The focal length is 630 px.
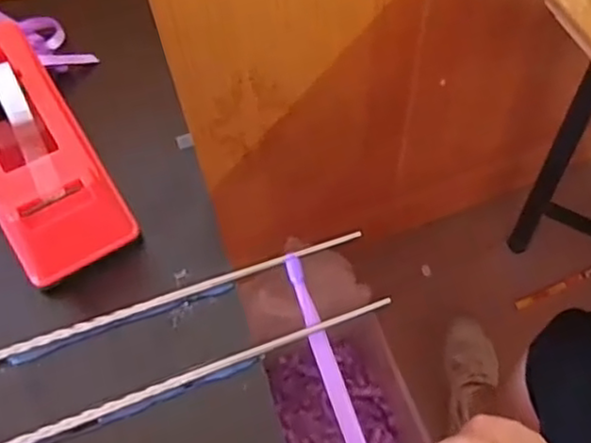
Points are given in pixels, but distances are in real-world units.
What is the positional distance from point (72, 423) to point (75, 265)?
84 millimetres

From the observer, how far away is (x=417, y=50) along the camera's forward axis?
80.1 centimetres

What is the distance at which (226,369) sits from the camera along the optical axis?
0.375 m

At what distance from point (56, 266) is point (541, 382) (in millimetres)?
532

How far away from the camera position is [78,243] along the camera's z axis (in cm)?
38.7

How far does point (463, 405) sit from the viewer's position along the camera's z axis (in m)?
1.004

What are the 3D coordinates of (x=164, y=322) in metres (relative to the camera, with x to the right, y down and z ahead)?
(-0.069, 0.054, 0.391)

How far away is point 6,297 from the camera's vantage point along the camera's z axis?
43.8 cm

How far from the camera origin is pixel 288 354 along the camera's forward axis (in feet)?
3.654

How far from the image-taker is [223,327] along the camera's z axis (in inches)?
15.46

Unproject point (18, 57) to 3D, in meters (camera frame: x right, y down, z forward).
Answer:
(-0.162, -0.102, 0.410)

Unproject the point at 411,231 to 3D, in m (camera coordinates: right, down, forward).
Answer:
(0.226, 0.017, 1.199)

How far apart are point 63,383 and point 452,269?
965 millimetres

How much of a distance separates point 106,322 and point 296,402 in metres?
0.705

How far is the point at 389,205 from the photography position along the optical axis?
1132 mm

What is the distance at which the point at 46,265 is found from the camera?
390 millimetres
